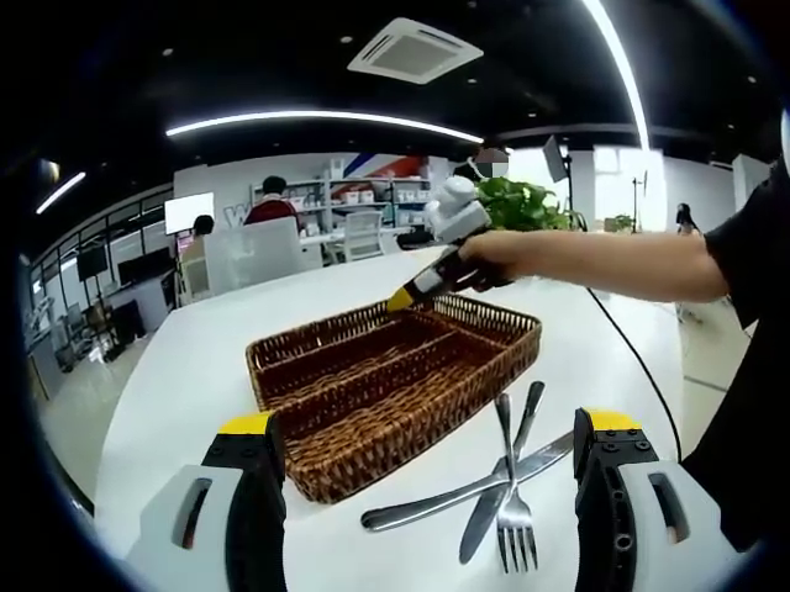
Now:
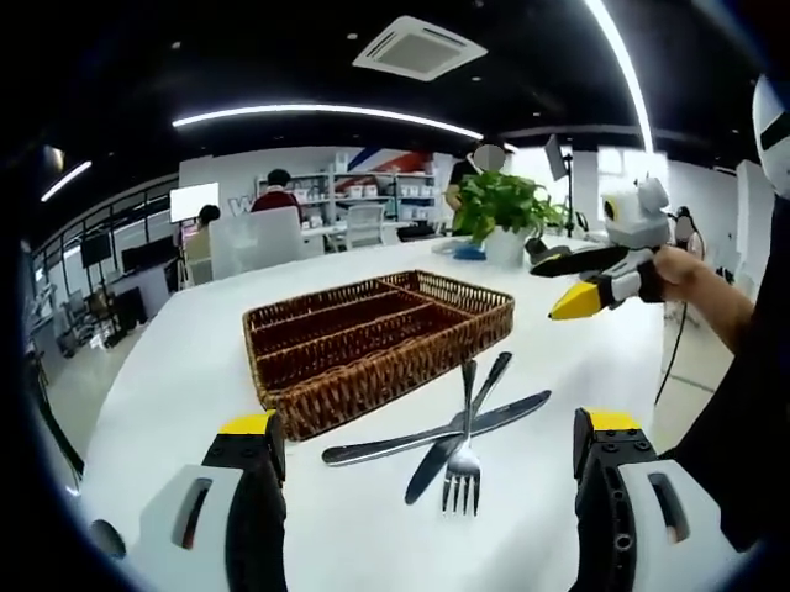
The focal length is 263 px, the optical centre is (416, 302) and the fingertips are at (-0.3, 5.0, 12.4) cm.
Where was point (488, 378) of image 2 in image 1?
[524, 413]
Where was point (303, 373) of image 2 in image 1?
[322, 420]
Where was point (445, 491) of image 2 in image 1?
[500, 546]
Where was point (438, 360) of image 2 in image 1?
[472, 398]
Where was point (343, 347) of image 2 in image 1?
[365, 387]
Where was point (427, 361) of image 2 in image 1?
[462, 402]
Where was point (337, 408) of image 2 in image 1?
[370, 466]
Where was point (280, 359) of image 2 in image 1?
[296, 409]
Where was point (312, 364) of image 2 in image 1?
[332, 407]
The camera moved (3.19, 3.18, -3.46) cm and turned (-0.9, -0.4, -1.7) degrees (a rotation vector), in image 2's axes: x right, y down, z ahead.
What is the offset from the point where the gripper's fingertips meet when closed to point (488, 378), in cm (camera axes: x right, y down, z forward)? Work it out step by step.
Same point in image 1: (524, 413)
Lens distortion: too large to triangulate
Depth ≈ 27.7 cm
Right of the camera ≈ 8.0 cm
Down from the camera ≈ 8.4 cm
From the fingertips = (right, down, depth) - fingertips = (8.0, 8.4, 27.7) - (-0.3, 5.0, 12.4) = (8.3, 3.4, 15.3) cm
Is that point where the fingertips would close? no
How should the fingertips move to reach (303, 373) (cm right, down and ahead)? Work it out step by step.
Same point in image 1: (322, 420)
Lens distortion: too large to triangulate
Depth ≈ 26.9 cm
Right of the camera ≈ -12.9 cm
Down from the camera ≈ 8.0 cm
From the fingertips = (right, down, depth) - fingertips = (-12.9, 8.0, 26.9) - (-0.3, 5.0, 12.4) = (-12.6, 3.0, 14.5) cm
Is that point where the fingertips would close? no
